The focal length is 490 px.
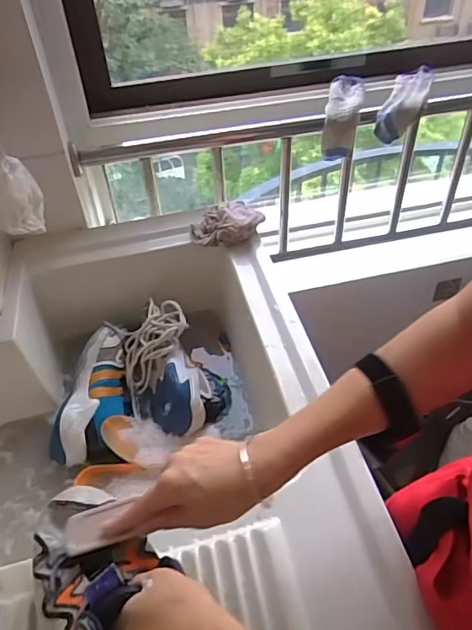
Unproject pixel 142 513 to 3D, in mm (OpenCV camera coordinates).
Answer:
(-81, 170, 436)

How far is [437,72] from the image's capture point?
1.05m

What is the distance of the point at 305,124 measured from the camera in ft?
3.13

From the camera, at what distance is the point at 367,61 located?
103.8 centimetres

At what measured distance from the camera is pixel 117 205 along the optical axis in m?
1.14

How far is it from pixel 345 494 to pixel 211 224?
0.51 meters

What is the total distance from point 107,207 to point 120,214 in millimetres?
63

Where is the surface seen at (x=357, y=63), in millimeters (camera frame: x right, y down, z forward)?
(267, -550, 1043)

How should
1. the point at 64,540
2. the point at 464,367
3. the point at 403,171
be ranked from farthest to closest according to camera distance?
the point at 403,171 → the point at 64,540 → the point at 464,367

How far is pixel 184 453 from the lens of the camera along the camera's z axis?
45.2cm

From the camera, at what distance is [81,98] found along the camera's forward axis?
0.90 meters

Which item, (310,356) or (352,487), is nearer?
(352,487)

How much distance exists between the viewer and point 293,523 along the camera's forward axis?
51.4 centimetres

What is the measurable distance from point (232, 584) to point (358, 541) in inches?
5.07

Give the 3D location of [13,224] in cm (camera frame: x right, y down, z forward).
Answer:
(-30.8, -12.5, 66.8)

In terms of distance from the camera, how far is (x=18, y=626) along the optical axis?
475 mm

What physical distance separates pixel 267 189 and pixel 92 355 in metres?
1.37

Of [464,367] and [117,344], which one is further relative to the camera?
[117,344]

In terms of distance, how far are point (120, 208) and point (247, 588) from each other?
0.89m

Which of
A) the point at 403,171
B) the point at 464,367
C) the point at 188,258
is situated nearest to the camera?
the point at 464,367

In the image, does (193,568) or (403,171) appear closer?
(193,568)

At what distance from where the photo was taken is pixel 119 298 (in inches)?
36.45

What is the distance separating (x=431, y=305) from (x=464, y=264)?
134 mm
